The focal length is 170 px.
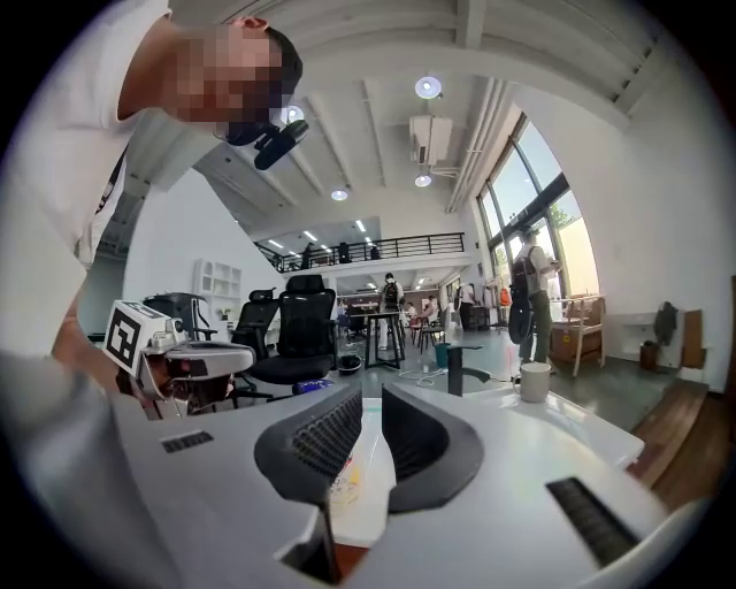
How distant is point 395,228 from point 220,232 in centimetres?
576.3

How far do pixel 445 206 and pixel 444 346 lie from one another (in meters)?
6.302

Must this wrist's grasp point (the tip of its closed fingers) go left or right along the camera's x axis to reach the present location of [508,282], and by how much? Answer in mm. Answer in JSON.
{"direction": "right", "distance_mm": 3690}

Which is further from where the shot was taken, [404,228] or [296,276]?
[404,228]

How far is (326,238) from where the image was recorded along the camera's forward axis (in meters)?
8.268

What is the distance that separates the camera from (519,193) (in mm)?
2987

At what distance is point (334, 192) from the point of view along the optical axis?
5.416m

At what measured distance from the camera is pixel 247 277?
3766 mm

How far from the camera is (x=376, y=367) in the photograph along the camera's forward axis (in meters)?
2.443

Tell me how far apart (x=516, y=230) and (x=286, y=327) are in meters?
5.030

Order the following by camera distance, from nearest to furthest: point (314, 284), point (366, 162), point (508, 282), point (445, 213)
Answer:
1. point (314, 284)
2. point (508, 282)
3. point (366, 162)
4. point (445, 213)

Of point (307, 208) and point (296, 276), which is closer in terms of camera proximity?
point (296, 276)

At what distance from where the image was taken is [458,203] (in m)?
5.690

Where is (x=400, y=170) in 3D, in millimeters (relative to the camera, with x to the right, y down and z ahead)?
(1130, -4814, 5772)

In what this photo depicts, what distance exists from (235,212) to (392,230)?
7515 millimetres

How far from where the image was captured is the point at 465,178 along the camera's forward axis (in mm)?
4527

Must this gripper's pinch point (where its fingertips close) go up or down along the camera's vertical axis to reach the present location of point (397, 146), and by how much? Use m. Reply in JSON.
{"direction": "up", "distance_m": 5.048}

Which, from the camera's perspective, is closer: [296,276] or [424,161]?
[296,276]

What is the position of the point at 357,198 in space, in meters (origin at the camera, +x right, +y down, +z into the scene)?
(-0.611, -4.203, 6.869)

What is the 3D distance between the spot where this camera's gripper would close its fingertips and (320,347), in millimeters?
1485

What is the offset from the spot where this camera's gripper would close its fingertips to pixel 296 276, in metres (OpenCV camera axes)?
(-0.720, -0.242, 1.490)

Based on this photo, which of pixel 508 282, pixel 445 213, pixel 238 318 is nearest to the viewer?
pixel 238 318

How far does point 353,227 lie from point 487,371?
7.565 m

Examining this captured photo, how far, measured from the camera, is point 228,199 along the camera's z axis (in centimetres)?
567.1

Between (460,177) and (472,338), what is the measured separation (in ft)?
16.026

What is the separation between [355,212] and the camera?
22.665 feet

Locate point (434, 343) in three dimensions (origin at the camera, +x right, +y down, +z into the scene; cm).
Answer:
(138.0, 103.8, 362.5)
